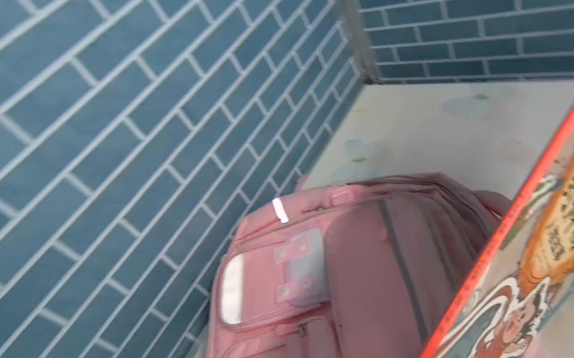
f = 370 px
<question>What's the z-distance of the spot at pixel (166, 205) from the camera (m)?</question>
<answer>0.551</answer>
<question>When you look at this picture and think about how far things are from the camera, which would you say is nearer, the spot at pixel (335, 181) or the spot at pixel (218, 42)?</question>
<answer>spot at pixel (218, 42)</answer>
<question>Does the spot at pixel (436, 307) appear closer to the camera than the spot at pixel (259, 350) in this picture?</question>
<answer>yes</answer>
